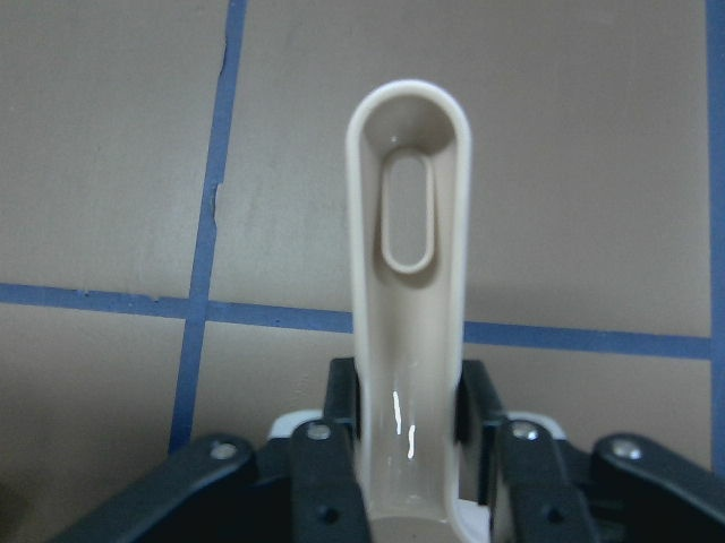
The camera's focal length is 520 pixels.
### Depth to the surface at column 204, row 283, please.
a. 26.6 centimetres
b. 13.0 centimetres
a. 26.6 centimetres

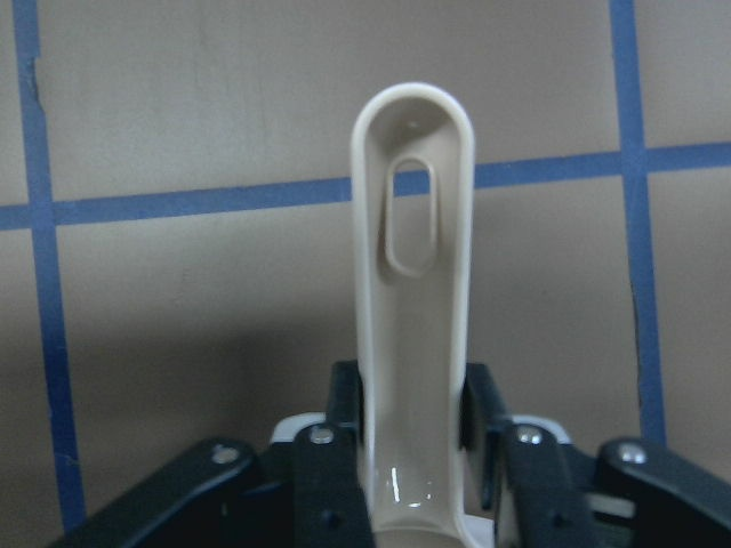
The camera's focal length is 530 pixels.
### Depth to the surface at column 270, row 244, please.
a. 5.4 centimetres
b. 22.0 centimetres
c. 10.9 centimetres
b. 22.0 centimetres

